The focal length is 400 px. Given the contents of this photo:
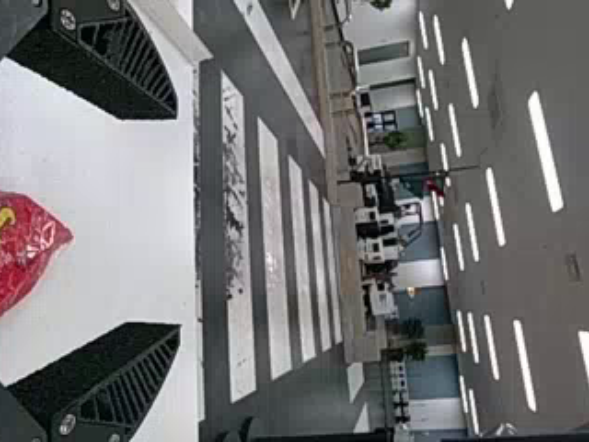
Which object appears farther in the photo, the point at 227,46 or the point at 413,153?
the point at 413,153

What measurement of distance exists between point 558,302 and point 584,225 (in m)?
1.188

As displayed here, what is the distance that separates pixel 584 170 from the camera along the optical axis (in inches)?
124.57

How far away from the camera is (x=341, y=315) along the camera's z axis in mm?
6536

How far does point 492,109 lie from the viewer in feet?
18.838

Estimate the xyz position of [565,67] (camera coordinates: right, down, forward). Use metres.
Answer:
(2.366, -1.344, 3.284)

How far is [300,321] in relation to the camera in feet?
13.664

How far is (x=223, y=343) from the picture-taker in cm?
244.5

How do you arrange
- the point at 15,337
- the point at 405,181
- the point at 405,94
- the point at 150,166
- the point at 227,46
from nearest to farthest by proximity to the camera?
the point at 15,337
the point at 150,166
the point at 227,46
the point at 405,181
the point at 405,94

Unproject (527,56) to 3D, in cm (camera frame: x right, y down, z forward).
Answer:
(255.4, -181.2, 416.8)

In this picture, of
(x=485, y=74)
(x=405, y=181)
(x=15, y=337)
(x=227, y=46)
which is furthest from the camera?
(x=405, y=181)

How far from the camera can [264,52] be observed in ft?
13.482

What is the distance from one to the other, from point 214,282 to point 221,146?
949mm

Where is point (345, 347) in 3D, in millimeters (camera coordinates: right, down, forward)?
(832, 2056, 6474)

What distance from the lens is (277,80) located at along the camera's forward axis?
14.663 feet

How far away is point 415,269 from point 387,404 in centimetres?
500.3

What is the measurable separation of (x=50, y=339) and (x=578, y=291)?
429.7 cm

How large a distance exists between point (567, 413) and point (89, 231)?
5.341m

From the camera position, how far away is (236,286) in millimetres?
2722

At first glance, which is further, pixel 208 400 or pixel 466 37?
pixel 466 37

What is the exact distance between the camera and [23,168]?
0.426 m

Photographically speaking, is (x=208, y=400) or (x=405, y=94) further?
(x=405, y=94)

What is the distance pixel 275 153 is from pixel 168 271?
347.7 cm
